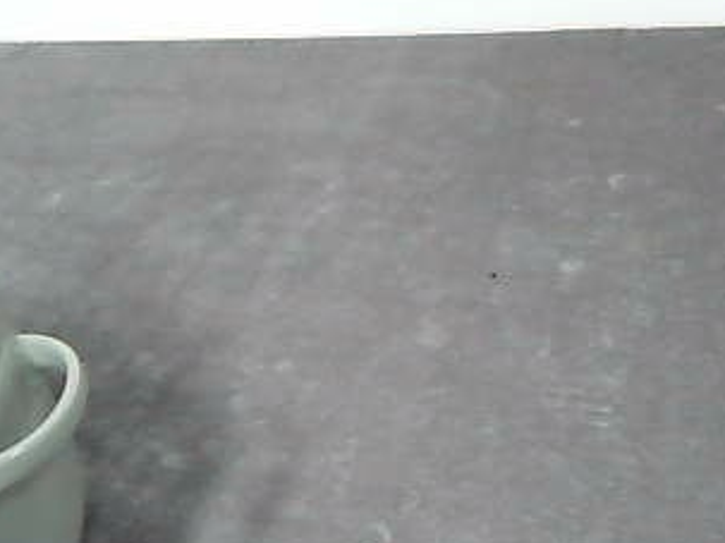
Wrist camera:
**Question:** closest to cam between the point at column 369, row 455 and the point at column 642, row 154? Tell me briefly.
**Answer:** The point at column 369, row 455 sits closer.

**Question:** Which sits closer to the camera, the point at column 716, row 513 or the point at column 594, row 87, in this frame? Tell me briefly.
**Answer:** The point at column 716, row 513 is closer to the camera.

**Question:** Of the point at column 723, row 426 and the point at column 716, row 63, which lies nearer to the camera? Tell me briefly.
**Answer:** The point at column 723, row 426 is nearer.

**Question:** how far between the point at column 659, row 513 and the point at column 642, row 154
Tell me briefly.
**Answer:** Approximately 270 mm.

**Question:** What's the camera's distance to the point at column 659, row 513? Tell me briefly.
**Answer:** Estimated at 424 mm.

